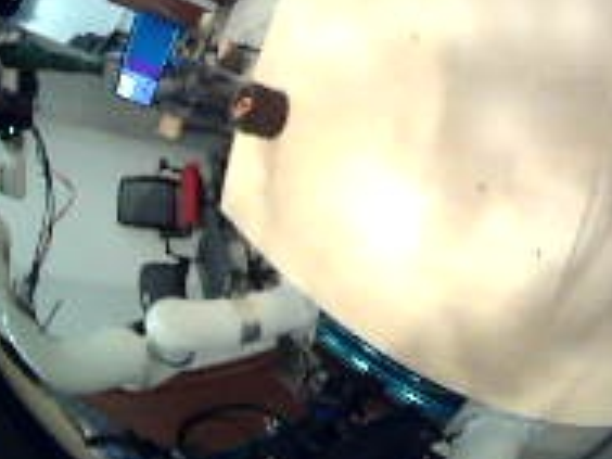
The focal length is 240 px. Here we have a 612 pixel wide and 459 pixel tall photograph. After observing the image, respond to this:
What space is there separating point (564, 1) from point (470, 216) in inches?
11.86

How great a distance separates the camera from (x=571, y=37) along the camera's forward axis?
10.2 cm

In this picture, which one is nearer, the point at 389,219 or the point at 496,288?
the point at 496,288

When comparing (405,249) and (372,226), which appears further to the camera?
(372,226)

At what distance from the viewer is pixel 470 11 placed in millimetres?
182

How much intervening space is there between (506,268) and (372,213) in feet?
0.637

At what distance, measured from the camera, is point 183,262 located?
5.548 ft

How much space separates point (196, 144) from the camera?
262.6 centimetres

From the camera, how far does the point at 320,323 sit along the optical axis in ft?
1.789

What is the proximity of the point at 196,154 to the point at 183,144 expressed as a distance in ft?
0.589

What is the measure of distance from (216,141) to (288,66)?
2.482m

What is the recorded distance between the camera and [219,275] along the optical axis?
144.8 centimetres

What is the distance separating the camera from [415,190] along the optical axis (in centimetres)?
30.1

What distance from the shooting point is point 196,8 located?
8.789 feet

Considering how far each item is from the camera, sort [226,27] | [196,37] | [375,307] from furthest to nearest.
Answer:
[226,27], [196,37], [375,307]

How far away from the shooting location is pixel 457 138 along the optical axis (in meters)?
0.244

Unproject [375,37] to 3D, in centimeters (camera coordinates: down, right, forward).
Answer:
(-31.4, 10.7, 30.8)

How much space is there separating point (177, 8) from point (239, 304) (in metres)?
4.260

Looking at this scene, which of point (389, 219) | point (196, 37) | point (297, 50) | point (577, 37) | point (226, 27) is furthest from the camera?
point (226, 27)

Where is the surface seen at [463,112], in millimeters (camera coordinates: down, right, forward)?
(-129, 190, 230)

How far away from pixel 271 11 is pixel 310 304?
112.14 inches

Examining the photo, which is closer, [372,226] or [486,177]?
[486,177]

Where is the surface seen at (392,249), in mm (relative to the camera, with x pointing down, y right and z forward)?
(32, 117, 341)
